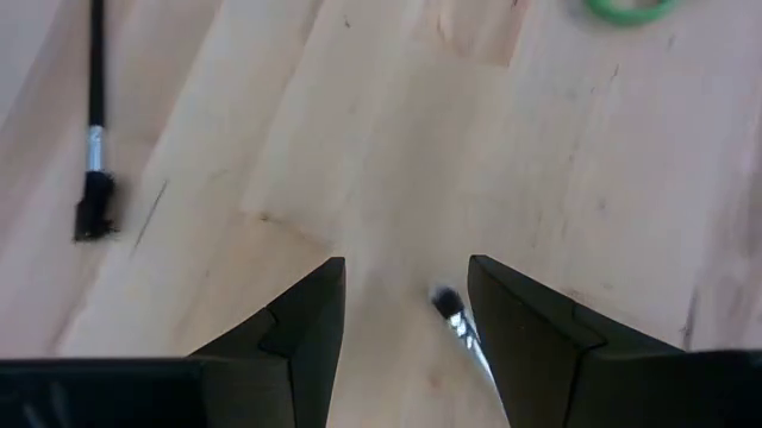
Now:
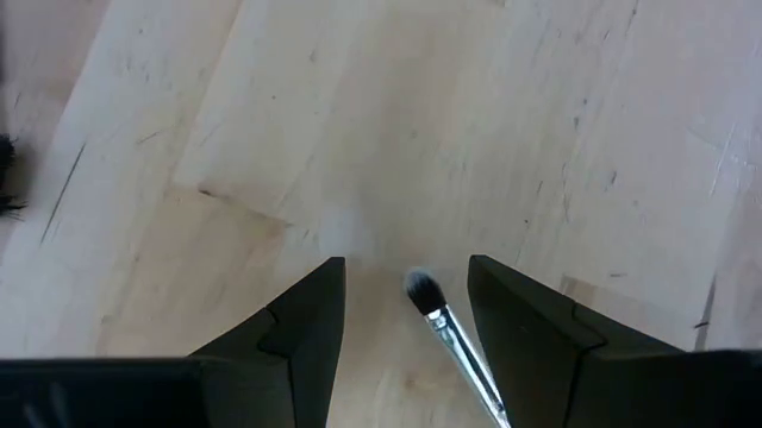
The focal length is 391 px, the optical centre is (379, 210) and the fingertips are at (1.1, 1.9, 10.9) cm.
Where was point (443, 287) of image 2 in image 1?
[462, 296]
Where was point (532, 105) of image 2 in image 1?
[534, 146]
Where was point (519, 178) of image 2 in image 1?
[524, 206]
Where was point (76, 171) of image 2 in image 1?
[160, 202]
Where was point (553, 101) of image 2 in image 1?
[551, 143]
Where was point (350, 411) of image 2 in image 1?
[381, 408]
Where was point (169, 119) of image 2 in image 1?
[236, 160]
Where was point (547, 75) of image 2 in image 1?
[545, 123]
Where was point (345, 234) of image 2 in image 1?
[378, 252]
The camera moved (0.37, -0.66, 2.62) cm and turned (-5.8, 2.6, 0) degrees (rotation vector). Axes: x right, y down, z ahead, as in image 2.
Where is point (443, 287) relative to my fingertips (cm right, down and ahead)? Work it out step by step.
Match in image 1: (462, 296)
Lens distortion: small
Corrected for the turn = (462, 296) rotated by (5.8, -2.6, 0) degrees = (442, 255)
Parallax in y = 255 - 287 = -32 px
Pixels from centre = 255 - 210 = 45 px
Depth = (focal length * move down - pixels from centre * move ahead) / parallax = (391 * (-0.66) - 45 * 2.62) / (-32) = (-258.06 - 117.9) / (-32) = -375.96 / (-32) = 11.7 cm
Right of the camera = (x - centre x) * depth / focal length = (443 - 379) * 11.7 / 391 = 1.9 cm
Down from the camera = (y - centre y) * depth / focal length = (287 - 210) * 11.7 / 391 = 2.3 cm
Offset = (right, down, depth) - fingertips = (1.9, 2.3, 11.7) - (1.1, 1.9, 10.9) = (0.8, 0.4, 0.8) cm
Would the fingertips close on that exact spot? maybe
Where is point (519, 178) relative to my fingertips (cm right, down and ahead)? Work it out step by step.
Match in image 1: (524, 206)
Lens distortion: small
Corrected for the turn = (524, 206) rotated by (5.8, -2.6, 0) degrees = (505, 167)
Parallax in x = 505 - 519 = -14 px
Pixels from centre = 505 - 379 = 126 px
Depth = (focal length * move right - pixels from centre * move ahead) / parallax = (391 * 0.37 - 126 * 2.62) / (-14) = (144.67 - 330.12) / (-14) = -185.45 / (-14) = 13.2 cm
Right of the camera = (x - centre x) * depth / focal length = (519 - 379) * 13.2 / 391 = 4.7 cm
Down from the camera = (y - centre y) * depth / focal length = (178 - 210) * 13.2 / 391 = -1.1 cm
Offset = (right, down, depth) - fingertips = (4.7, -1.1, 13.2) - (1.1, 1.9, 10.9) = (3.6, -3.0, 2.3) cm
Would the fingertips close on that exact spot? no
